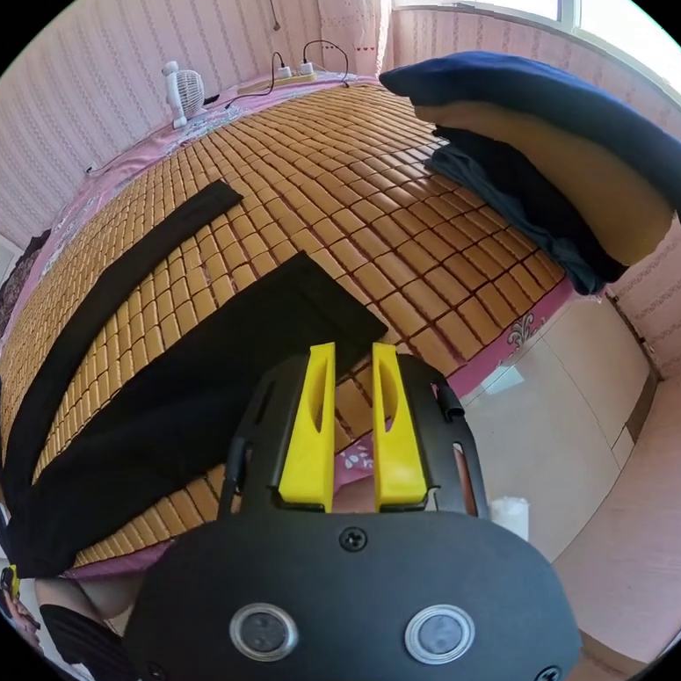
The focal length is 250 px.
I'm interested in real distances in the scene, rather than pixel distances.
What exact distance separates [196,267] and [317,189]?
169 mm

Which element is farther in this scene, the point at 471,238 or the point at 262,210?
the point at 262,210

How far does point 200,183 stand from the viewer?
34.5 cm

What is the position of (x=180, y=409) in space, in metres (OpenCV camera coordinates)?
(-0.135, 0.056, 0.179)

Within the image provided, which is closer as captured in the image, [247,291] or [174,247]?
[247,291]

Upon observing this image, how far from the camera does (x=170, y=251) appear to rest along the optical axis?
269 mm

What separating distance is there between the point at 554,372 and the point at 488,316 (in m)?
0.720

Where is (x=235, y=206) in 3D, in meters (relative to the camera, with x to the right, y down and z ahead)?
(-0.141, -0.177, 0.284)

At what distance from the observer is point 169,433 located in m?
0.171

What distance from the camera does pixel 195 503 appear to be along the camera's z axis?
15.0cm

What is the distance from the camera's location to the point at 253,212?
0.270m

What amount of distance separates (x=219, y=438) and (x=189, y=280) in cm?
17.4

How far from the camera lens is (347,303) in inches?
7.82

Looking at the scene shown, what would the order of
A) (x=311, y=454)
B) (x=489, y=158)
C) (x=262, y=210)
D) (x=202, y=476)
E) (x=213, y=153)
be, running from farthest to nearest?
(x=213, y=153)
(x=262, y=210)
(x=489, y=158)
(x=202, y=476)
(x=311, y=454)

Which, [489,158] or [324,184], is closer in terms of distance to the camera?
[489,158]

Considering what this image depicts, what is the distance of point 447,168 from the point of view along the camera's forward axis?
246mm

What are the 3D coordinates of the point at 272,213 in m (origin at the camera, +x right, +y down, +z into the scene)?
(-0.081, -0.149, 0.264)

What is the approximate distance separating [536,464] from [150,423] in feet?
2.805

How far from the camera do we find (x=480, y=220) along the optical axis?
0.219 meters

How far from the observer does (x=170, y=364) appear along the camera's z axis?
200 millimetres

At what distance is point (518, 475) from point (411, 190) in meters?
0.742

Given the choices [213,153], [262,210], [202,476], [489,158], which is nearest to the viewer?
[202,476]

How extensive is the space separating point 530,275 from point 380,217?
0.526 feet
